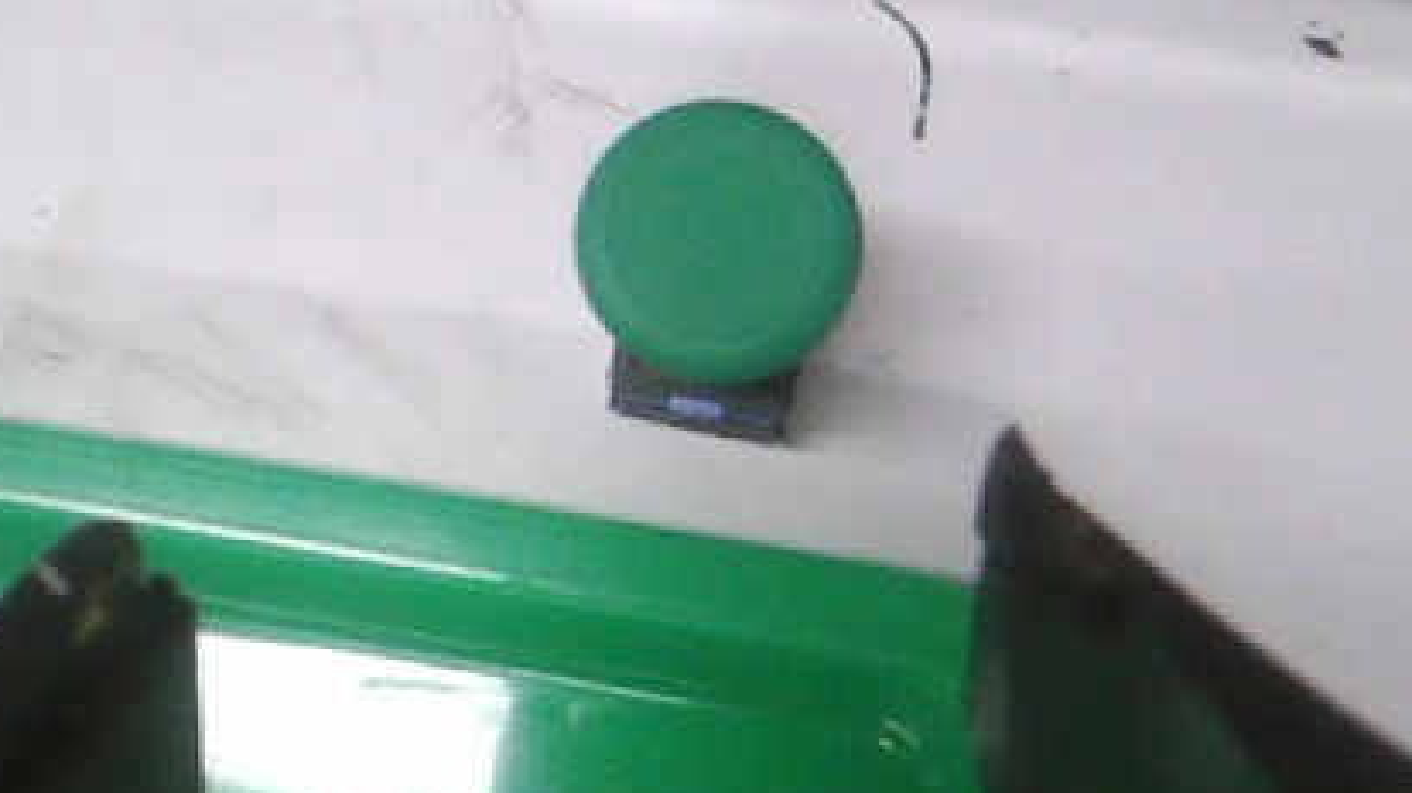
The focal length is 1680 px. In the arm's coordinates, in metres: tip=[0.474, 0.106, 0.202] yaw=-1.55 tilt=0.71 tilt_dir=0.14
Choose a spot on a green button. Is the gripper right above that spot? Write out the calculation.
Green button: pixel (723, 227)
Going straight down, the gripper lands at: (680, 715)
Error right in the image ≈ 0.011 m
Error up in the image ≈ 0.059 m
Image right, in the arm's axes = (cos(yaw), sin(yaw)) = (cos(-1.55), sin(-1.55)) = (0.021, -1.000)
Image up, in the arm's axes = (-sin(yaw), cos(yaw)) = (1.000, 0.021)
Move = error right × image right + error up × image up = 0.011 × (0.021, -1.000) + 0.059 × (1.000, 0.021) = (0.059, -0.010) m
New position = tip + move = (0.474, 0.106) + (0.059, -0.010) = (0.533, 0.096) m
Distance to move = √(0.059² + (-0.010)²) = 0.060 m
Lined up (within 0.02 m)? 0.060 ≥ 0.02, so no
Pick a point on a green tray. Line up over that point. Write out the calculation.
Green tray: pixel (562, 774)
Going straight down, the gripper lands at: (680, 715)
Error right in the image ≈ -0.019 m
Error up in the image ≈ -0.009 m
Image right, in the arm's axes = (cos(yaw), sin(yaw)) = (cos(-1.55), sin(-1.55)) = (0.021, -1.000)
Image up, in the arm's axes = (-sin(yaw), cos(yaw)) = (1.000, 0.021)
Move = error right × image right + error up × image up = -0.019 × (0.021, -1.000) + (-0.009) × (1.000, 0.021) = (-0.009, 0.019) m
New position = tip + move = (0.474, 0.106) + (-0.009, 0.019) = (0.465, 0.125) m
Distance to move = √((-0.009)² + 0.019²) = 0.021 m
Lined up to begin with (within 0.02 m)? 0.021 ≥ 0.02, so no
